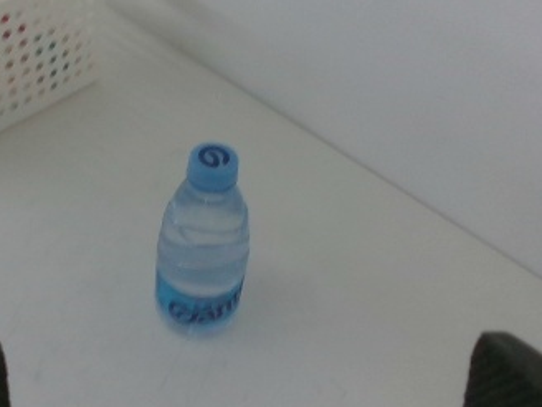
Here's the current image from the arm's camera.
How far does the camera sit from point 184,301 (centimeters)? I'd say 50.7 centimeters.
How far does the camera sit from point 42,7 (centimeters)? I'd say 60.9 centimeters.
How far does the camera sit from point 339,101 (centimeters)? I'd say 68.6 centimeters.
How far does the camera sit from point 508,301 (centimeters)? I'd say 62.0 centimeters.
